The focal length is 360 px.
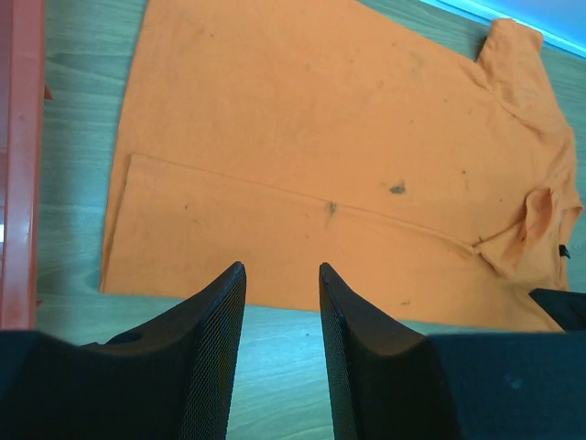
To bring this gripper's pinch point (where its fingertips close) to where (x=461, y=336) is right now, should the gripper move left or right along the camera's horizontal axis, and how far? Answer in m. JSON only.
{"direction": "right", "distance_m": 0.022}

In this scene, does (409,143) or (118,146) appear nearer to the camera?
(118,146)

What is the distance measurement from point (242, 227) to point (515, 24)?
17.63 inches

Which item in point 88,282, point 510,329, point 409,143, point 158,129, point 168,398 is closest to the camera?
point 168,398

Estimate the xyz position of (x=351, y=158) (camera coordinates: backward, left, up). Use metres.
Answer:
(-0.372, -0.058, 0.069)

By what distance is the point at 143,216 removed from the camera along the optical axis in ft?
0.938

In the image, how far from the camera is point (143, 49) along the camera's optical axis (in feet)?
0.947

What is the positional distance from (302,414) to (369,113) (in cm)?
31.4

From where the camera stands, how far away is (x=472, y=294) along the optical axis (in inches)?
17.46

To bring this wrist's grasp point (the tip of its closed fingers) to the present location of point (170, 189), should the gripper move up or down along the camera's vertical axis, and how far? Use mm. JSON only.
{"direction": "up", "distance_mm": 48}

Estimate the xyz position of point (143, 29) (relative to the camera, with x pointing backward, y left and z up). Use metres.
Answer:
(-0.289, 0.124, 0.158)

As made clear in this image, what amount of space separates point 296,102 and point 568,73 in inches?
18.78

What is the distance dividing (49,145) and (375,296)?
32.3 centimetres

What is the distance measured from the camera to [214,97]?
31.3cm

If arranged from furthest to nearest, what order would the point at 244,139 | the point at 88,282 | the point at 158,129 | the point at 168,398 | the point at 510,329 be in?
the point at 510,329
the point at 244,139
the point at 158,129
the point at 88,282
the point at 168,398

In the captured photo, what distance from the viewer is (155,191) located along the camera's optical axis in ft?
0.954

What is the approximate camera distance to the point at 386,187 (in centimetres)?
39.1

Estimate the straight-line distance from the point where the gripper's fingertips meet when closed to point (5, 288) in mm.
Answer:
153

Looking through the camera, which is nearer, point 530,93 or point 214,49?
point 214,49

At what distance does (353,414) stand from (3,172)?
10.98 inches

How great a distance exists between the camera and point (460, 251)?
437 millimetres

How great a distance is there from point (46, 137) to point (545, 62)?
63.5 centimetres

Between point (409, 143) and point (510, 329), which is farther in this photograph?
point (510, 329)

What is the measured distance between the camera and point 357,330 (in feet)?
0.255

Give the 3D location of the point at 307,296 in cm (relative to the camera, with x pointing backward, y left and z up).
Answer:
(-34.8, -1.1, -7.0)

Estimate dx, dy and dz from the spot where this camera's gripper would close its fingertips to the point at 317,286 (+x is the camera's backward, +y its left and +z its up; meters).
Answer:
(-0.203, -0.028, -0.042)

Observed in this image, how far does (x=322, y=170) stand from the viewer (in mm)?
358
